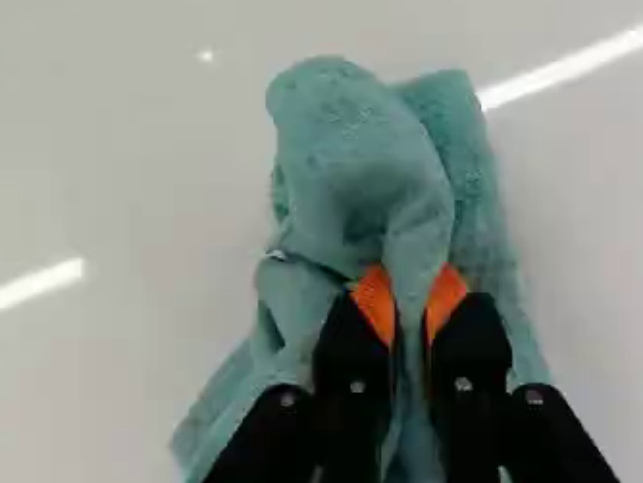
Q1. Looking at this photo, would you say point (426, 426) is nearer to the camera than point (77, 156)? (yes/no)
A1. yes

Q2. Which sits further from the lens, point (561, 445) or the white tabletop at (4, 137)?
A2. the white tabletop at (4, 137)

Q3. Along the viewing direction, how far away is point (626, 335) (millimeters)?
A3. 192 millimetres

Q4. distance from camera to point (615, 43) (millimeters)?
A4. 220 millimetres

